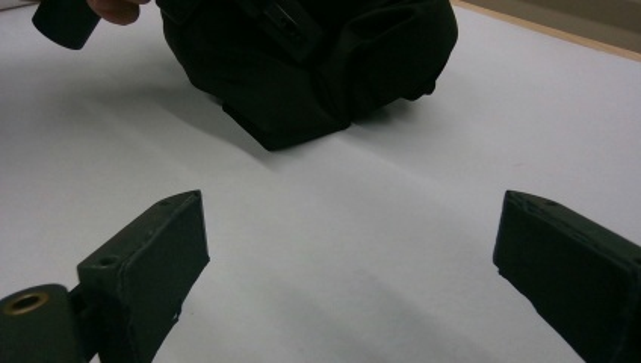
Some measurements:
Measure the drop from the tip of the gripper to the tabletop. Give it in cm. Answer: The drop is 3.8 cm.
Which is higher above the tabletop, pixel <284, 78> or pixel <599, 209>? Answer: Pixel <284, 78> is higher.
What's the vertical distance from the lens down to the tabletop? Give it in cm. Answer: It's 12.5 cm up.
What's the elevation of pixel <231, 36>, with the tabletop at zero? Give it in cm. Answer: Its height is 4.8 cm.
